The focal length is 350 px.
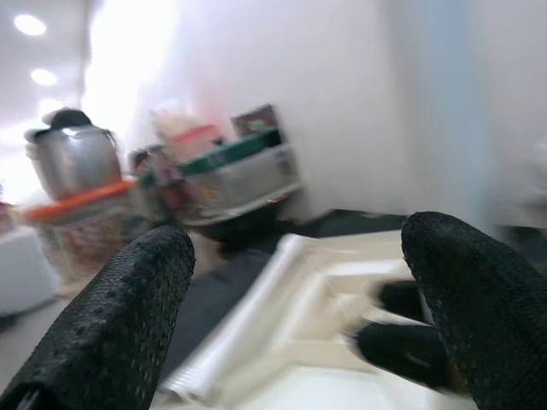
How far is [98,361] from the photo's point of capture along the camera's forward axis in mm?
56

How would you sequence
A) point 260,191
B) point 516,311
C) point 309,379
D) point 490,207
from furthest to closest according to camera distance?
point 260,191, point 490,207, point 309,379, point 516,311

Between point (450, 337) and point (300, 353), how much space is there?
17.55 inches

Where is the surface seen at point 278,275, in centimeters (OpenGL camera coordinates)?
(0.3, -12.8, -63.0)

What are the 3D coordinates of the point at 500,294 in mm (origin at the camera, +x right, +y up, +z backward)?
(42, -17, -65)

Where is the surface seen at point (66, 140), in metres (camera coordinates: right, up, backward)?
(-0.652, 0.200, -1.064)

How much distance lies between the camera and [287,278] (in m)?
0.635

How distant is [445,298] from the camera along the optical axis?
0.080 m

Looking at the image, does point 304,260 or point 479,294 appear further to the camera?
point 304,260

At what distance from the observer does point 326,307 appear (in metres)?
0.579

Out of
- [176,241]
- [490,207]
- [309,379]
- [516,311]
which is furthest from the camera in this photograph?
[490,207]

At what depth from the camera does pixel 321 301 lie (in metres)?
0.603

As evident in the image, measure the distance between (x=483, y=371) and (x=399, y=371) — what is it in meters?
0.119

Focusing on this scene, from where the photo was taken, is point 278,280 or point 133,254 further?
point 278,280

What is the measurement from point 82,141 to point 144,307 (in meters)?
1.201

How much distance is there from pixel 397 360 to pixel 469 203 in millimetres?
532

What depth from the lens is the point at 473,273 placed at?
7.2 centimetres

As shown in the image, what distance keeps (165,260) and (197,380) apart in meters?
0.423

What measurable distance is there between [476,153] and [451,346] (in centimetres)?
59.0

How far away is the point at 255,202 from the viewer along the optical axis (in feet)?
3.266

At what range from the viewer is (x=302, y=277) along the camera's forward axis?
65.7cm

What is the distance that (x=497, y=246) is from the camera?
7.3 centimetres
